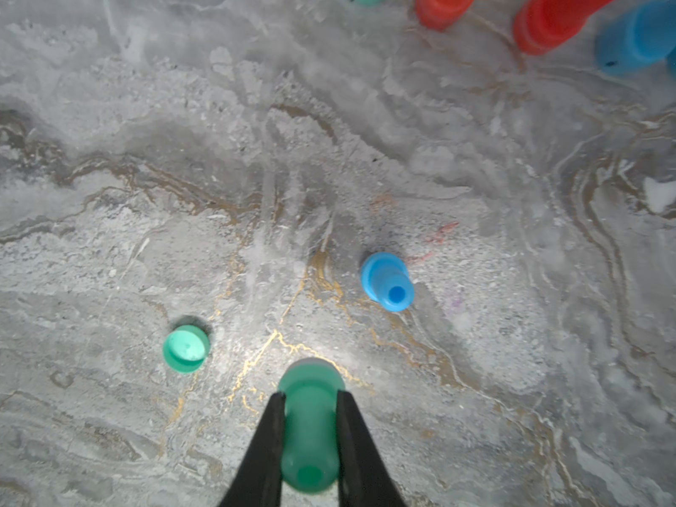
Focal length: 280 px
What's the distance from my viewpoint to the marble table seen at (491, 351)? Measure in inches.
7.4 inches
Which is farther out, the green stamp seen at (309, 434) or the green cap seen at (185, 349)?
the green cap
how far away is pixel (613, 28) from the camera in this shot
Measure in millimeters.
150 millimeters
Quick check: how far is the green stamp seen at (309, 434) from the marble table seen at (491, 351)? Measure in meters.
0.150 meters
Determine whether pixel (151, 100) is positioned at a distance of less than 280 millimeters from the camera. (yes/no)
yes
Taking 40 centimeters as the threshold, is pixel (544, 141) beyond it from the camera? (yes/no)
no
